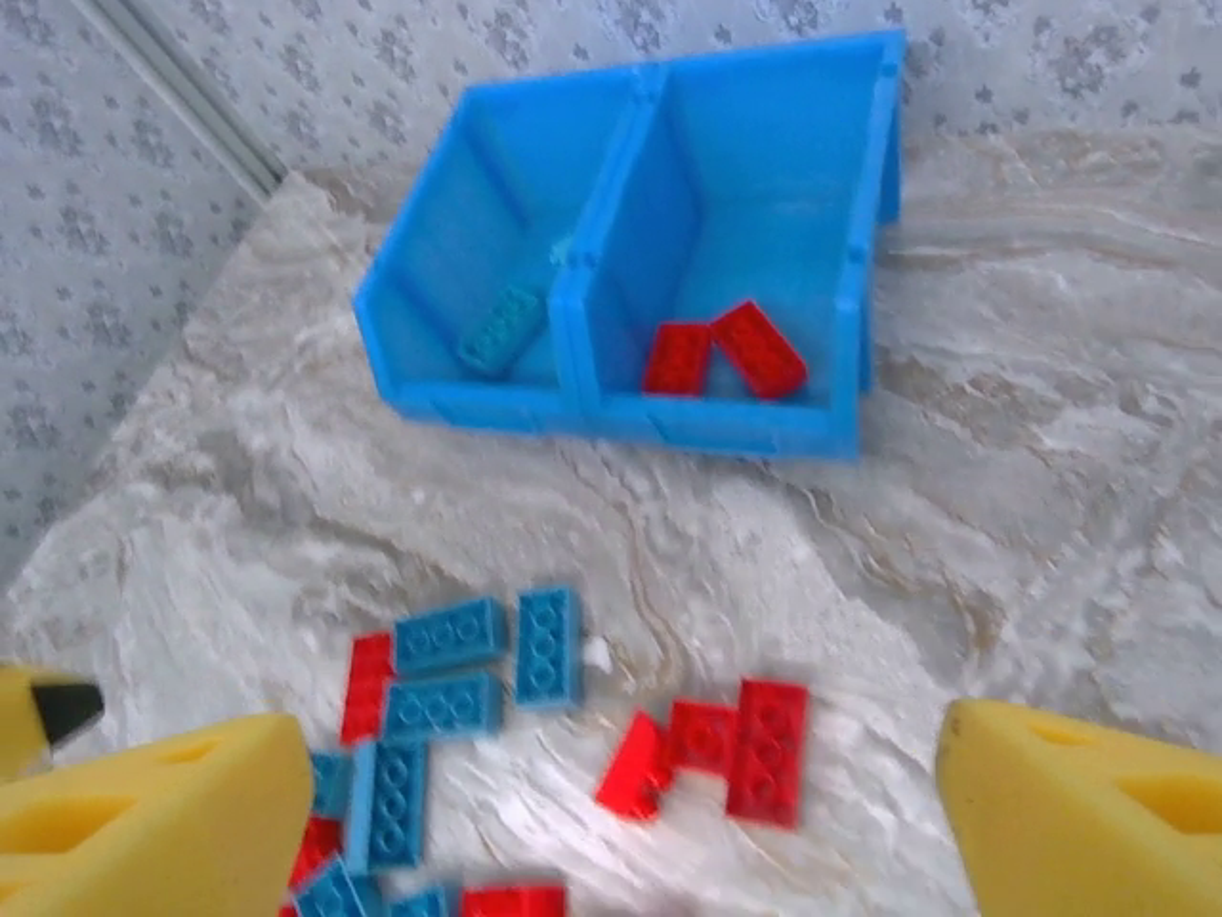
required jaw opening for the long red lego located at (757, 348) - 1.3 inches
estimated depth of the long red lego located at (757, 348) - 17.9 inches
